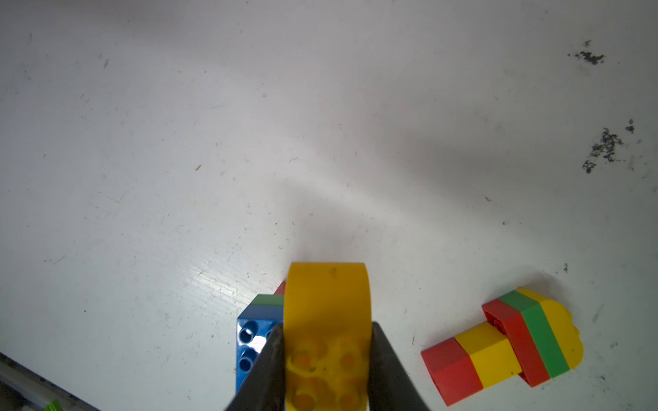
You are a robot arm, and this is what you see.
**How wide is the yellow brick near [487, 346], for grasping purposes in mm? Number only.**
38

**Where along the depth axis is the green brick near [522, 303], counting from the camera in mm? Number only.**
223

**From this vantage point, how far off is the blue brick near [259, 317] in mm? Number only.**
142

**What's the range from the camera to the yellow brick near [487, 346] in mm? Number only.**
216

